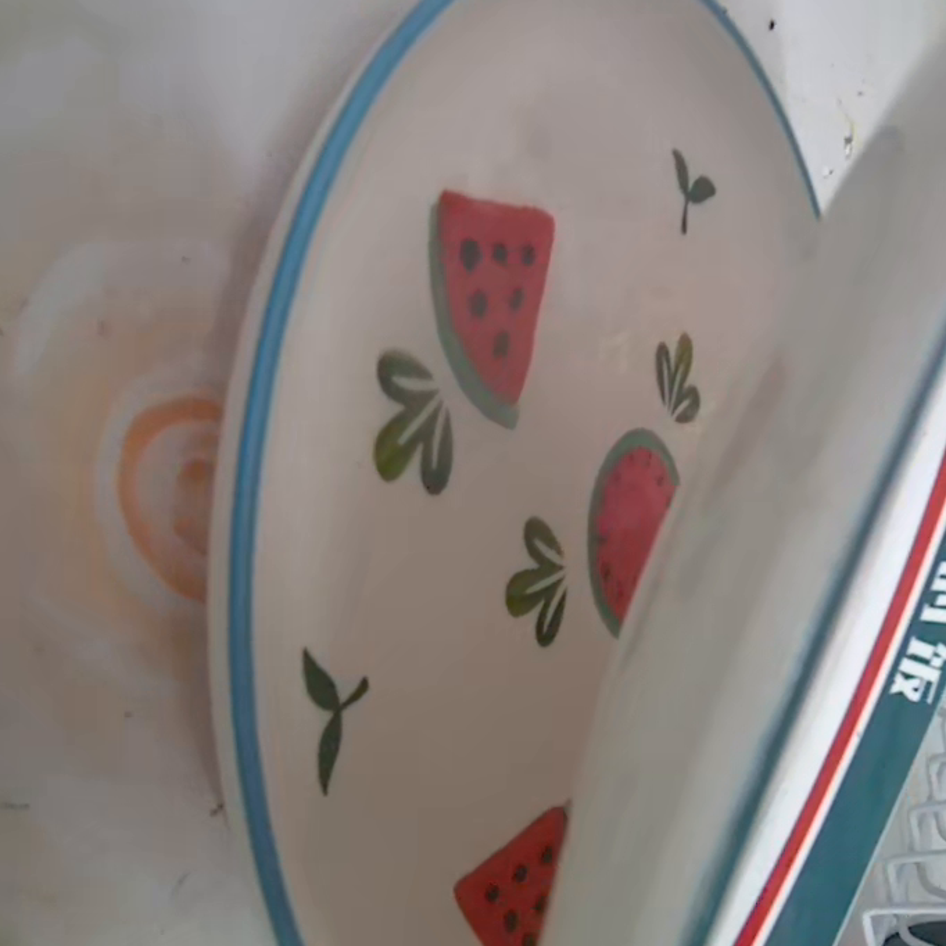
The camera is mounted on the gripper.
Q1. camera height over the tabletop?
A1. 10.7 cm

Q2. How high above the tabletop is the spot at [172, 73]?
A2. 0.0 cm

